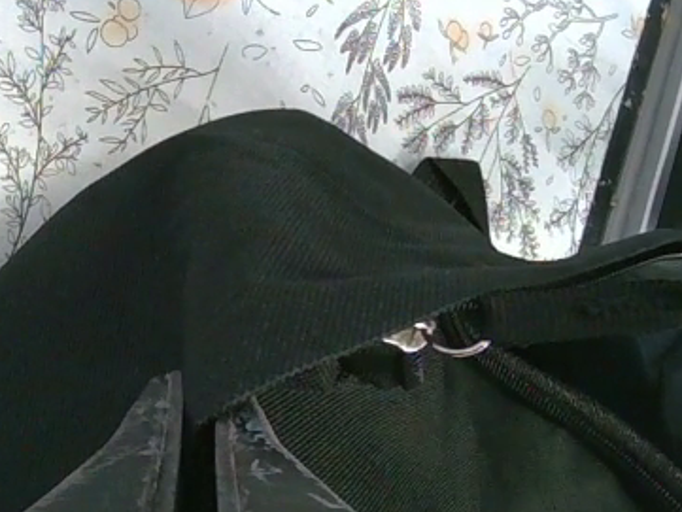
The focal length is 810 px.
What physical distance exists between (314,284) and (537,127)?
0.885 ft

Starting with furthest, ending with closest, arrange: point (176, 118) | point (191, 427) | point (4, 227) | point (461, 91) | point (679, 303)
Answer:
point (461, 91) → point (176, 118) → point (4, 227) → point (679, 303) → point (191, 427)

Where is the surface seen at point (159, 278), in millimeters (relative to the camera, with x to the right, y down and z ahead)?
(-39, 5, 170)

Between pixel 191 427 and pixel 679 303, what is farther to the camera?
pixel 679 303

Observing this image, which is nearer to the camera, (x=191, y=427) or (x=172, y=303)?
(x=191, y=427)

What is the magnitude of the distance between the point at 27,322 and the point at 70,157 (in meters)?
0.08

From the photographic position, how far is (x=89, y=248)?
0.609 ft

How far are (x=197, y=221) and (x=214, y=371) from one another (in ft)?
0.18

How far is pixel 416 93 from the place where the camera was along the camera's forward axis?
1.126 feet

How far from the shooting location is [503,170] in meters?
0.38

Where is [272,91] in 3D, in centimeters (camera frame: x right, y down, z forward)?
(-2.6, -5.9, 29.7)

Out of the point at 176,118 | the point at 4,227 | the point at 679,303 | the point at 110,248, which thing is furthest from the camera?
the point at 176,118

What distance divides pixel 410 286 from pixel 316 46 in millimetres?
183

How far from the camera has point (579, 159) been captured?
16.25 inches

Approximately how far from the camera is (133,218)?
187mm

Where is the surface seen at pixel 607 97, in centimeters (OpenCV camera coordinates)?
(12.9, -7.8, 43.0)

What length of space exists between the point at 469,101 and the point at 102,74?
0.559ft

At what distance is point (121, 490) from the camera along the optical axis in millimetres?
86

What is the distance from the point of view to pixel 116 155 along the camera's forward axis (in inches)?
10.05

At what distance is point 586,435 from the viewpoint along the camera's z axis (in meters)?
0.27

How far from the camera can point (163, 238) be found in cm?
17.7

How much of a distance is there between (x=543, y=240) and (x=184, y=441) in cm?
30.8

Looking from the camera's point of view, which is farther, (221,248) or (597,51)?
(597,51)
